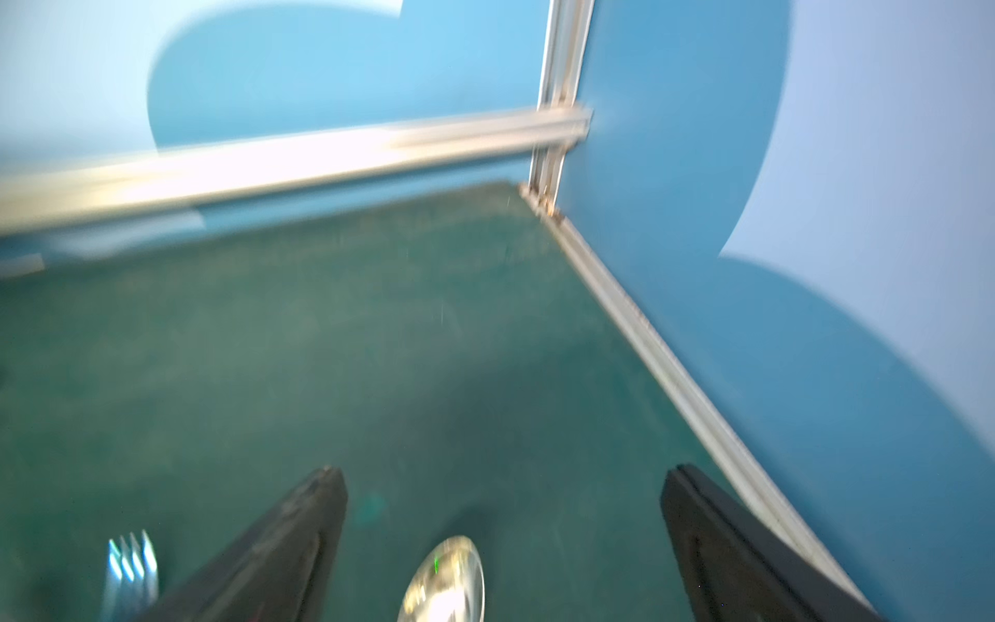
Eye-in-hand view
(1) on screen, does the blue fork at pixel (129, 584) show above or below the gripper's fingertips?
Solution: Below.
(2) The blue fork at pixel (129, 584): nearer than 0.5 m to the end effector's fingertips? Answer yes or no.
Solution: Yes.
